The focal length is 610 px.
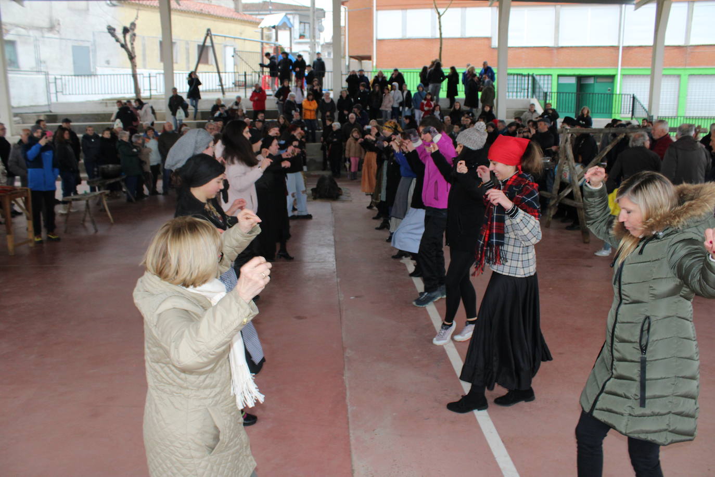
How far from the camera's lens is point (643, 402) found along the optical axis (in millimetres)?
2561

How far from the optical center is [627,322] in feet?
8.57

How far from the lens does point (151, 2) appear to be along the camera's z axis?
3344 centimetres

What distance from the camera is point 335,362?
4.89 m

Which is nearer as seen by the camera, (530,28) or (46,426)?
(46,426)

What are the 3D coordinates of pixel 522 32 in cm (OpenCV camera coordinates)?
(877, -1096, 3250)

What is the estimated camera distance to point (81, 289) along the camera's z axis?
6.94 metres

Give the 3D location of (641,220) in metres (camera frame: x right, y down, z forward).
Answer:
(1.22, -0.08, 2.63)

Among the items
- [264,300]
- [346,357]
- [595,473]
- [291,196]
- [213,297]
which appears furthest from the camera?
[291,196]

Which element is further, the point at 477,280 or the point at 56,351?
the point at 477,280

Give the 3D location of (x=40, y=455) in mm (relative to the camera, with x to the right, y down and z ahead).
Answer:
(-1890, 1297, 3643)

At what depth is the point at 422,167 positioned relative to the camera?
6.02 metres

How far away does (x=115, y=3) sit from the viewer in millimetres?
30625

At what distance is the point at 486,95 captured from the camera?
1969 centimetres

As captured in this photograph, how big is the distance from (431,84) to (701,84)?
748 inches

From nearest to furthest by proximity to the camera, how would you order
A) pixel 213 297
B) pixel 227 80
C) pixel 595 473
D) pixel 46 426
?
pixel 213 297
pixel 595 473
pixel 46 426
pixel 227 80

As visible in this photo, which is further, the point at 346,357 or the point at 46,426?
the point at 346,357

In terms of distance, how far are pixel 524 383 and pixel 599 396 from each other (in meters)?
1.39

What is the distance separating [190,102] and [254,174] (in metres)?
17.7

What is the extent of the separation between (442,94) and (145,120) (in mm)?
16934

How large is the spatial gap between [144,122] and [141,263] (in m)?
18.1

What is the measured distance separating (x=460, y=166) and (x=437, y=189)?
130 cm

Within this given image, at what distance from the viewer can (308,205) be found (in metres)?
12.3
